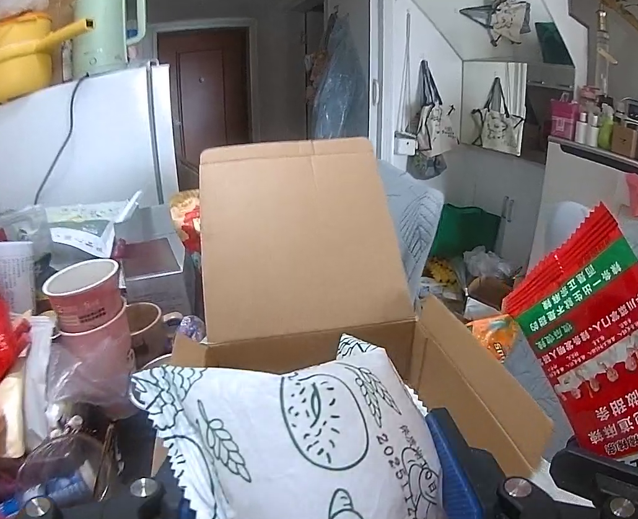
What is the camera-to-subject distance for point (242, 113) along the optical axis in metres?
3.621

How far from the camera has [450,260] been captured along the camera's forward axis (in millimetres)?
2172

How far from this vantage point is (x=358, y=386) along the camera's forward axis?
0.283 ft

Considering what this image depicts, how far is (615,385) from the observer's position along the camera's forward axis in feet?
0.313

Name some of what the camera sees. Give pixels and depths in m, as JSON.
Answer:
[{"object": "puffy white snack bag", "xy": [304, 451], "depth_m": 0.068}]

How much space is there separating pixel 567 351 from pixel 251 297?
33.0cm

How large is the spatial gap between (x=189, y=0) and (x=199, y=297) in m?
3.029

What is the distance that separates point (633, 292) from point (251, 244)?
0.375m

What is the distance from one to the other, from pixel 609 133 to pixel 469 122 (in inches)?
40.83

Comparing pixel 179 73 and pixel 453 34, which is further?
pixel 179 73

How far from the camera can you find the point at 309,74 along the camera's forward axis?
2.219 m

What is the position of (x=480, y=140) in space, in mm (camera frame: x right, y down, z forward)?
(995, -770, 2149)

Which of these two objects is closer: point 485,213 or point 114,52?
point 114,52

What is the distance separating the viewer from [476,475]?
2.89 inches

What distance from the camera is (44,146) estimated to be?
697mm

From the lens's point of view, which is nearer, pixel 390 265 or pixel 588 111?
pixel 390 265

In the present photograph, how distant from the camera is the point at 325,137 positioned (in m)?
2.074

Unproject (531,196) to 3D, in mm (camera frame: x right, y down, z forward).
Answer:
(1141, -377, 1823)
